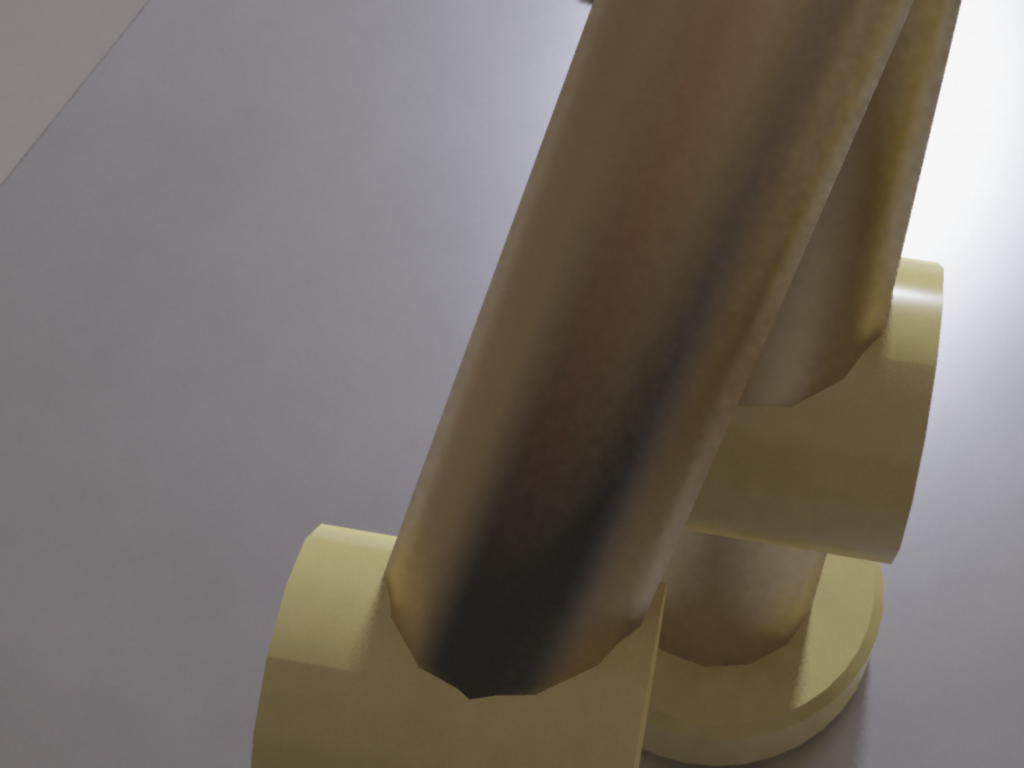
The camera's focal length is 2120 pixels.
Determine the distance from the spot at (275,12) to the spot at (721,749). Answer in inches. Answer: 15.6 inches.
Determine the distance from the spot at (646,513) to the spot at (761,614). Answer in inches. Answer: 7.5 inches.
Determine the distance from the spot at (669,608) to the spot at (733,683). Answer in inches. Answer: 1.8 inches.
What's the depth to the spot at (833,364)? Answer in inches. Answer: 23.3 inches.
